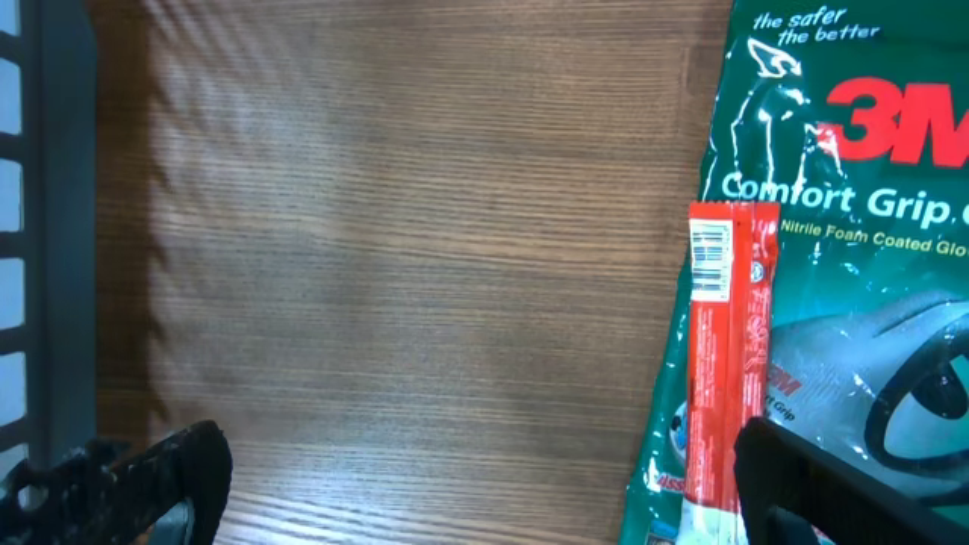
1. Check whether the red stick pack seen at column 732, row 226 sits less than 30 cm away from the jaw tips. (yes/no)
Yes.
